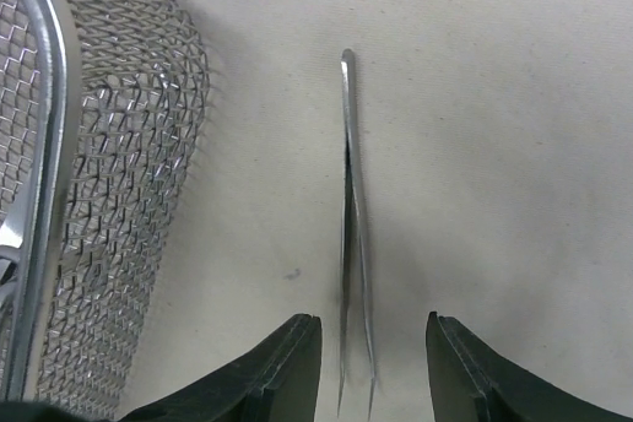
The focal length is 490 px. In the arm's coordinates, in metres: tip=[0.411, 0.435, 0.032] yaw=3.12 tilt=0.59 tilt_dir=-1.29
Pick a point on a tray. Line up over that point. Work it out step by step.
Tray: pixel (119, 150)
Where the gripper would land: (375, 298)
Error right in the picture ≈ -0.054 m
Error up in the picture ≈ 0.053 m
Picture right, in the arm's axes = (cos(yaw), sin(yaw)) = (cos(3.12), sin(3.12)) = (-1.000, 0.022)
Picture up, in the arm's axes = (-sin(yaw), cos(yaw)) = (-0.022, -1.000)
Move = error right × picture right + error up × picture up = -0.054 × (-1.000, 0.022) + 0.053 × (-0.022, -1.000) = (0.053, -0.054) m
Goal = tip + move = (0.411, 0.435) + (0.053, -0.054) = (0.464, 0.381) m
Length of the move = √(0.053² + (-0.054)²) = 0.076 m
Already lined up (within 0.02 m)? 0.076 ≥ 0.02, so no
